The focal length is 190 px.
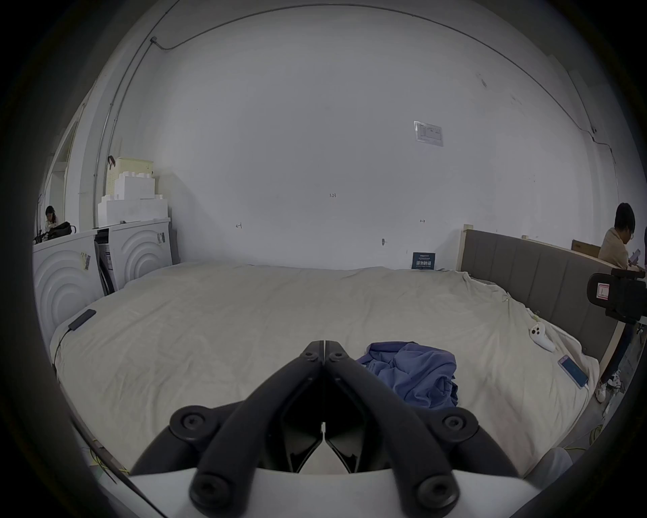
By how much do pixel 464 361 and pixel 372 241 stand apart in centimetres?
93.2

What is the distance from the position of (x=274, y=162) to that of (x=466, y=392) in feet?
4.627

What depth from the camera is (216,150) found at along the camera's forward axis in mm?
1112

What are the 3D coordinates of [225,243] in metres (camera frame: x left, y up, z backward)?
(0.716, 0.119, -1.267)

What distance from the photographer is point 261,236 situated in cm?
124.1

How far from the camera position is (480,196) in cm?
107.3

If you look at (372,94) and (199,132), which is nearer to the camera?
(372,94)

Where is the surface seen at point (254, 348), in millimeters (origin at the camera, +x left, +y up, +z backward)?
(176, -225, -429)

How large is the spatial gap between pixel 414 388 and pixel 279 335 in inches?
14.62

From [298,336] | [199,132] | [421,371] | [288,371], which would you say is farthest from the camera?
[199,132]

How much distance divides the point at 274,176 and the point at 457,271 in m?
1.439

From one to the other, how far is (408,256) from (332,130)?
0.977 m

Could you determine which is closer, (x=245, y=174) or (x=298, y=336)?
(x=298, y=336)

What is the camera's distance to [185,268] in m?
1.010

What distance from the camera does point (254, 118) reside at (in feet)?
3.442

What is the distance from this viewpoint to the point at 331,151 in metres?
1.092

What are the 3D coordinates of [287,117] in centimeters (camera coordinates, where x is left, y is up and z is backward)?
(24.3, 95.6, -104.6)

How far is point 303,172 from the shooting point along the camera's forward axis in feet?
3.719

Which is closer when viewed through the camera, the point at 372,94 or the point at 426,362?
the point at 426,362

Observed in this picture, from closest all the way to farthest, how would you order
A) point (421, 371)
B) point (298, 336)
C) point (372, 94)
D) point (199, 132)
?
point (421, 371)
point (298, 336)
point (372, 94)
point (199, 132)

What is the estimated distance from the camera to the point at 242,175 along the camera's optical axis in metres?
1.152

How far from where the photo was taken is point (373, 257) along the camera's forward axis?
123.1 cm

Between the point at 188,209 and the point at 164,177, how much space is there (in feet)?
1.459
